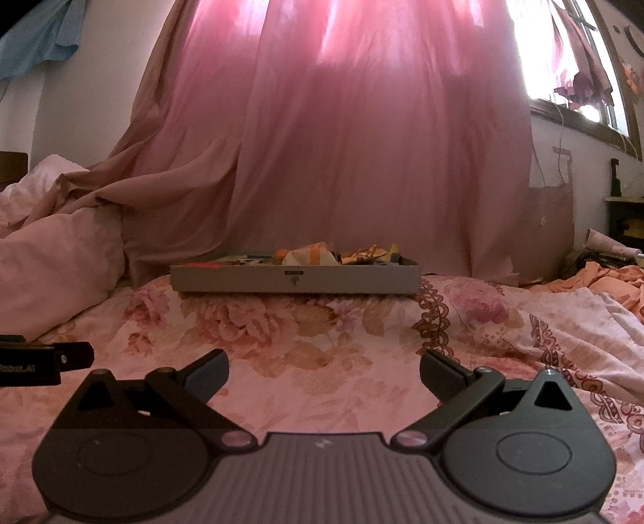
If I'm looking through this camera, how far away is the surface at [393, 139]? 23.7 inches
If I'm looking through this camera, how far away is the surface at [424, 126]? 23.4 inches
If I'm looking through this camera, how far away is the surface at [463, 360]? 12.9 inches
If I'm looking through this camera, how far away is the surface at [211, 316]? 15.5 inches
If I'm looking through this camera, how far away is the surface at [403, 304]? 14.8 inches
